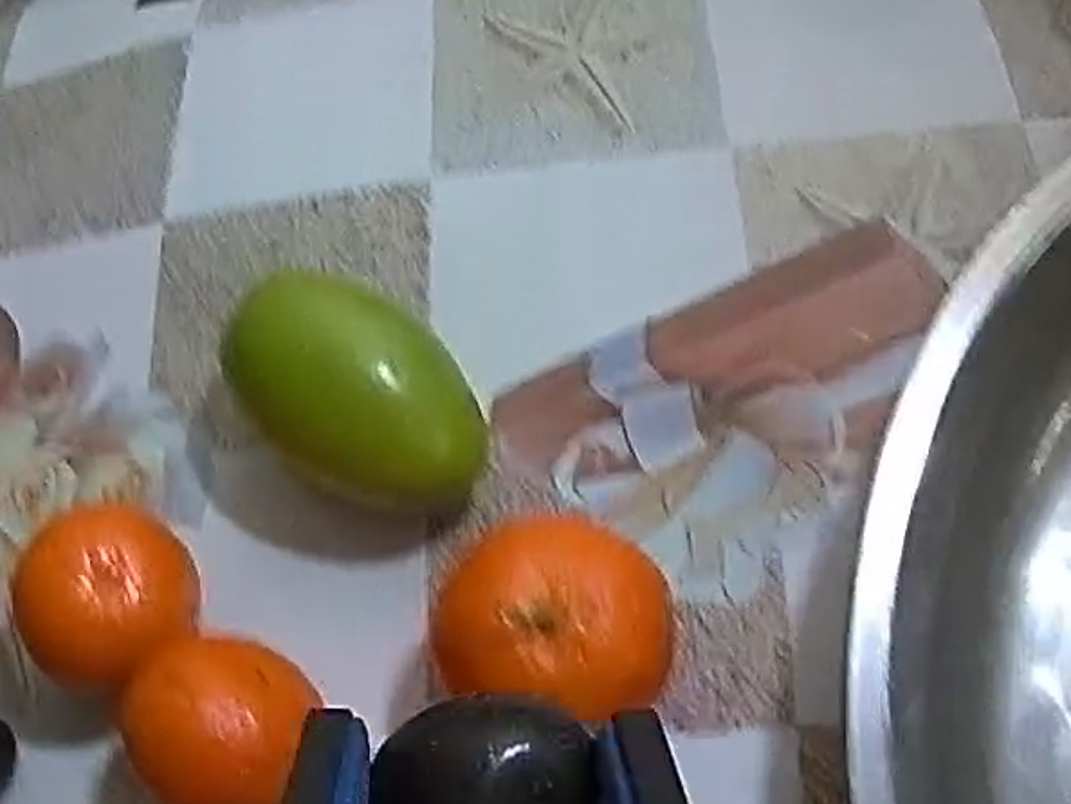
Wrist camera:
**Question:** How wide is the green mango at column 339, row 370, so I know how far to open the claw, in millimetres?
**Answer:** approximately 34 mm

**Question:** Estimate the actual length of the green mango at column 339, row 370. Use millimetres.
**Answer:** approximately 54 mm

